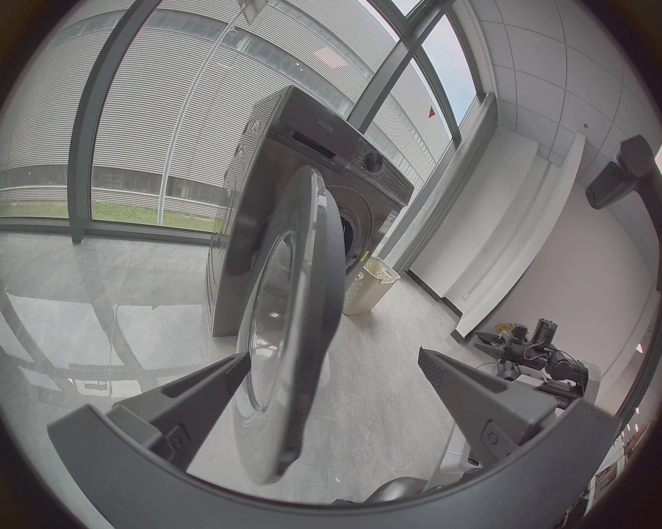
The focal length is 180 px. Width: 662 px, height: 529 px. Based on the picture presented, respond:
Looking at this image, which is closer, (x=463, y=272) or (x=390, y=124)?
(x=390, y=124)

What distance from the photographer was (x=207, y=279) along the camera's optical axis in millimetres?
724

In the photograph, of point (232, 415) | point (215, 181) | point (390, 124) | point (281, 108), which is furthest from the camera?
point (390, 124)

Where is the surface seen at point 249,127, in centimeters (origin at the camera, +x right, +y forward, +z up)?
(-25.3, 44.3, 42.5)

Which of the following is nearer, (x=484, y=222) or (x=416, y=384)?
(x=416, y=384)

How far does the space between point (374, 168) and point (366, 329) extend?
98.9cm

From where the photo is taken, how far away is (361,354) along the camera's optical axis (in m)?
0.925

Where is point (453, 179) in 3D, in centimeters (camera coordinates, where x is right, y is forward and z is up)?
(151.4, 178.7, 103.8)

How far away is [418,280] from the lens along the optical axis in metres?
2.699

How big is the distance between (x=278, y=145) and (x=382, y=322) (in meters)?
1.304

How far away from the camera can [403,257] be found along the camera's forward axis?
7.482 feet

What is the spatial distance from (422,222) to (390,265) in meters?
0.689

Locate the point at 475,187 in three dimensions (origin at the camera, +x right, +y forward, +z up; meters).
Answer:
(2.101, 2.018, 1.104)

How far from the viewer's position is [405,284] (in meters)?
2.346

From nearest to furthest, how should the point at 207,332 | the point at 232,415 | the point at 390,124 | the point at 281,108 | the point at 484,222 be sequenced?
the point at 281,108
the point at 232,415
the point at 207,332
the point at 390,124
the point at 484,222

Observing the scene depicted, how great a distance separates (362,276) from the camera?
104.0 cm

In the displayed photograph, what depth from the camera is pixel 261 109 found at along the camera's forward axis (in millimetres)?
370

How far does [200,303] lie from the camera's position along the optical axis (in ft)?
2.252

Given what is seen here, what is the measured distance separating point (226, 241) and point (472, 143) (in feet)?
8.866

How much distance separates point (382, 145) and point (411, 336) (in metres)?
1.591

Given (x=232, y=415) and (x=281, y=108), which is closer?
(x=281, y=108)

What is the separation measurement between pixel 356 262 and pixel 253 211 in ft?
1.611

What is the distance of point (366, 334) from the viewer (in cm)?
109.5
